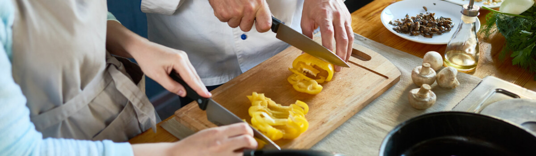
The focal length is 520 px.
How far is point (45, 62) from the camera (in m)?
0.799
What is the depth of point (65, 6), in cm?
80.9
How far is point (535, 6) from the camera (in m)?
1.180
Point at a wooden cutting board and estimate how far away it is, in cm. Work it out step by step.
Pixel: (283, 93)
Edge pixels: (176, 112), (399, 79)
Apparent size = √((399 − 176)² + (112 − 79)²) = 225 px
Real size ≈ 48.0 cm
Distance = focal length × real size ÷ apparent size = 520 × 48.0 ÷ 225 = 110.9 cm
